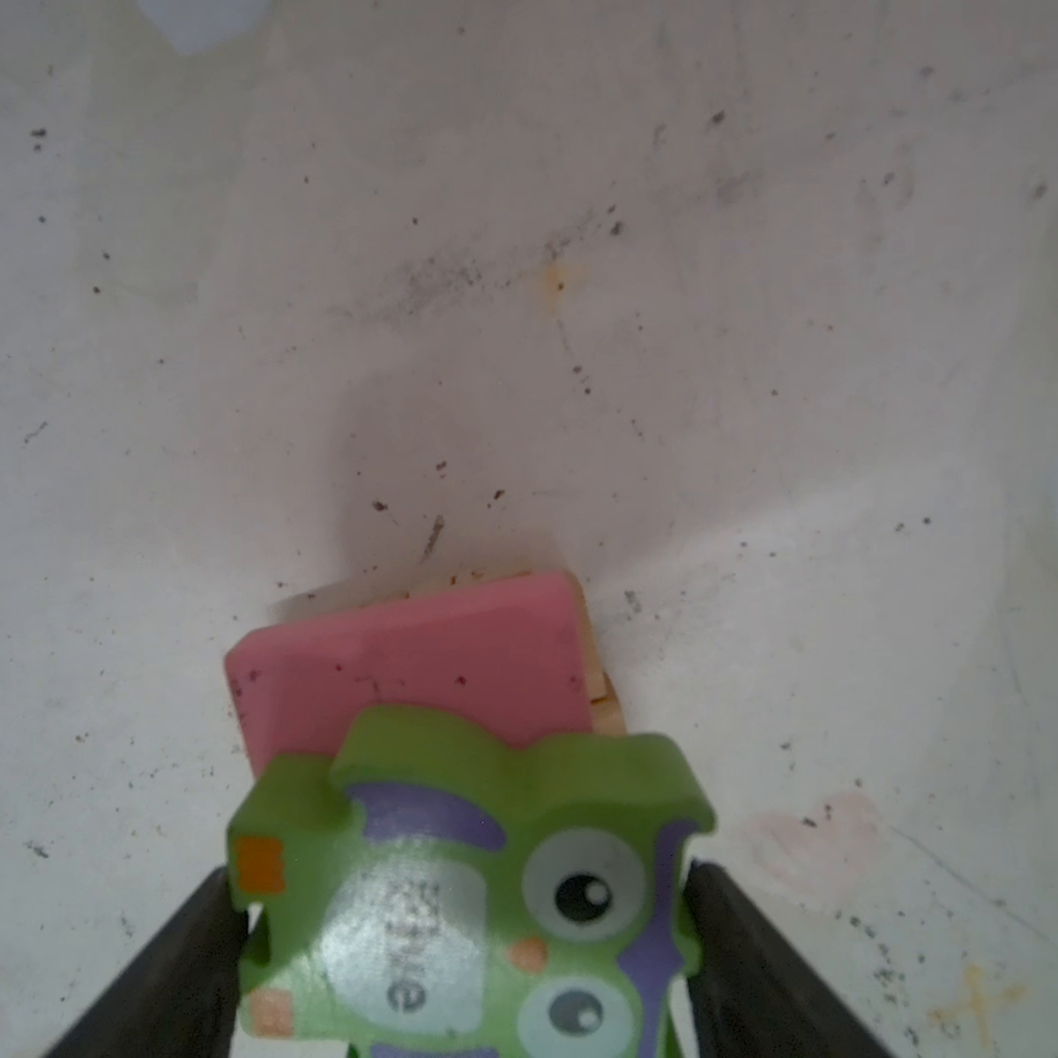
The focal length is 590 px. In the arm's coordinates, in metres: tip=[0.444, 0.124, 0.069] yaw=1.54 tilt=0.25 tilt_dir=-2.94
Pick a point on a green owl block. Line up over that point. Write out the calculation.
Green owl block: pixel (461, 875)
Spot straight below the gripper: (459, 899)
Offset right in the picture ≈ 0.001 m
Offset up in the picture ≈ 0.011 m
Picture right, in the arm's axes = (cos(yaw), sin(yaw)) = (cos(1.54), sin(1.54)) = (0.031, 1.000)
Picture up, in the arm's axes = (-sin(yaw), cos(yaw)) = (-1.000, 0.031)
Move = offset right × picture right + offset up × picture up = 0.001 × (0.031, 1.000) + 0.011 × (-1.000, 0.031) = (-0.011, 0.001) m
Goal = tip + move = (0.444, 0.124) + (-0.011, 0.001) = (0.433, 0.125) m
Length of the move = √((-0.011)² + 0.001²) = 0.011 m
Lined up already (within 0.02 m)? 0.011 < 0.02, so yes
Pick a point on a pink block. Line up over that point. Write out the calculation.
Pink block: pixel (473, 651)
Spot straight below the gripper: (459, 899)
Offset right in the picture ≈ 0.002 m
Offset up in the picture ≈ 0.034 m
Picture right, in the arm's axes = (cos(yaw), sin(yaw)) = (cos(1.54), sin(1.54)) = (0.031, 1.000)
Picture up, in the arm's axes = (-sin(yaw), cos(yaw)) = (-1.000, 0.031)
Move = offset right × picture right + offset up × picture up = 0.002 × (0.031, 1.000) + 0.034 × (-1.000, 0.031) = (-0.034, 0.003) m
Goal = tip + move = (0.444, 0.124) + (-0.034, 0.003) = (0.410, 0.127) m
Length of the move = √((-0.034)² + 0.003²) = 0.034 m
Lined up already (within 0.02 m)? 0.034 ≥ 0.02, so no
